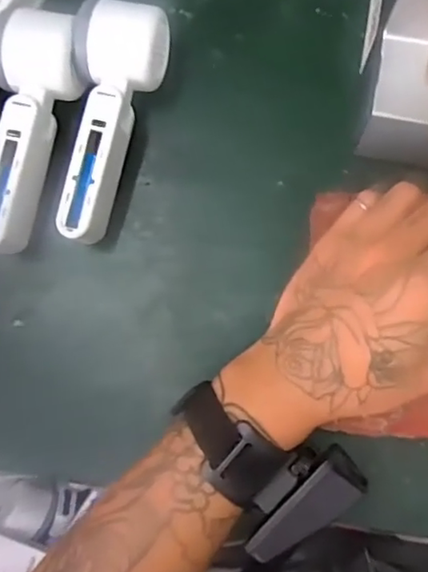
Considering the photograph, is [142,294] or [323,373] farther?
[142,294]

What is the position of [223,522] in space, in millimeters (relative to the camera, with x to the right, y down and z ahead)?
(6, 118, 307)

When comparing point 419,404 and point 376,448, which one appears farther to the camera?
point 376,448

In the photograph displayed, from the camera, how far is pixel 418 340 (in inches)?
11.10

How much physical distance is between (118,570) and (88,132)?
0.812 feet

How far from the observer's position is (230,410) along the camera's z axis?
30.6cm

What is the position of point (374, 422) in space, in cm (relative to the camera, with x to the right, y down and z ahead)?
(9.3, 7.7, 33.3)

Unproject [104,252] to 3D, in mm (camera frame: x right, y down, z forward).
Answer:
(-75, -24, 398)

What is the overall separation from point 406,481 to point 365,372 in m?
0.122

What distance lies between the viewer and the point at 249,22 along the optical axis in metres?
0.402

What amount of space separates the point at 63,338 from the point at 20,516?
1.380 ft

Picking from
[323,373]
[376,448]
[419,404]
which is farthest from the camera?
[376,448]

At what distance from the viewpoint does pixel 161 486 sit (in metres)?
0.307

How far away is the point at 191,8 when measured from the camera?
40.9cm

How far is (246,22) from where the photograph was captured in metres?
0.402

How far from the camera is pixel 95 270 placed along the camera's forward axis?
397mm

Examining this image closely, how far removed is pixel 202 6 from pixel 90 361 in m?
0.272

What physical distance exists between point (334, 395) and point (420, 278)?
0.074 m

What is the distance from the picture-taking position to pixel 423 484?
366mm

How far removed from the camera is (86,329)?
1.313ft

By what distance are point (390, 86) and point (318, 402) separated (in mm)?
183

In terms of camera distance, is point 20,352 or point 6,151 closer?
point 6,151

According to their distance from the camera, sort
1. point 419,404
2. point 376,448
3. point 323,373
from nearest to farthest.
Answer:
point 323,373
point 419,404
point 376,448
